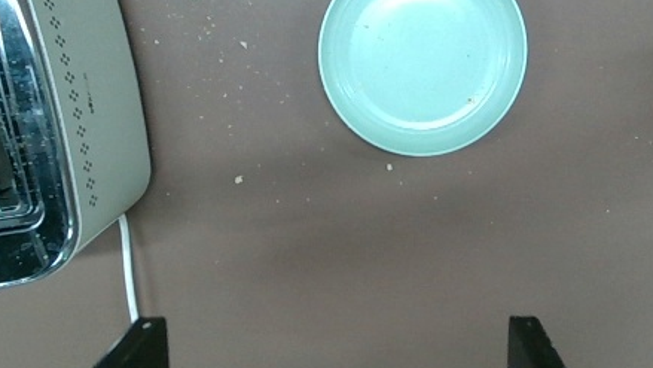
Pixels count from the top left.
Q1. Suppose a half-photo thumbnail must include the toaster. Which half, right or left, should it show?
(A) left
(B) right
A1. A

Q2. Should a person facing the camera turn left to look at the toaster?
(A) yes
(B) no
A2. B

